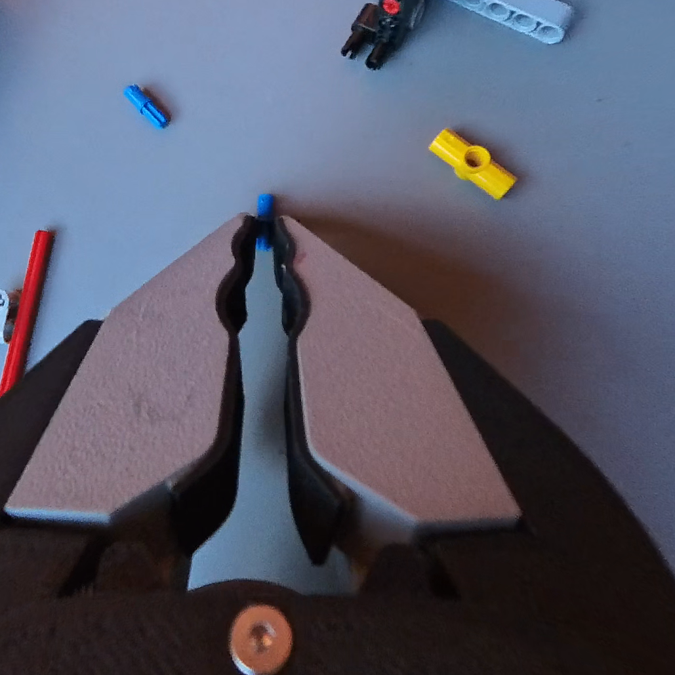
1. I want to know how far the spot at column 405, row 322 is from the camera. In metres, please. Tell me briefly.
It's about 0.098 m away.
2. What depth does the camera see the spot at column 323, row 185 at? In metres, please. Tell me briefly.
Looks like 0.152 m.
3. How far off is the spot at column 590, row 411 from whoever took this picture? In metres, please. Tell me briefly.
The camera is 0.150 m from the spot at column 590, row 411.
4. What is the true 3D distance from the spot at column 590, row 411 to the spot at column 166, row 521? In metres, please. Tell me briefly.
About 0.118 m.
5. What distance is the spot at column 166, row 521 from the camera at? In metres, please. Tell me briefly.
It's about 0.069 m away.
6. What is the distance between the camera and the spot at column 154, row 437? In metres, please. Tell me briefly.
Roughly 0.074 m from the viewpoint.
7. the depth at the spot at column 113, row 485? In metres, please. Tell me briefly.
0.067 m from the camera.
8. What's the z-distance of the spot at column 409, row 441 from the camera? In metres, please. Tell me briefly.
The camera is 0.078 m from the spot at column 409, row 441.
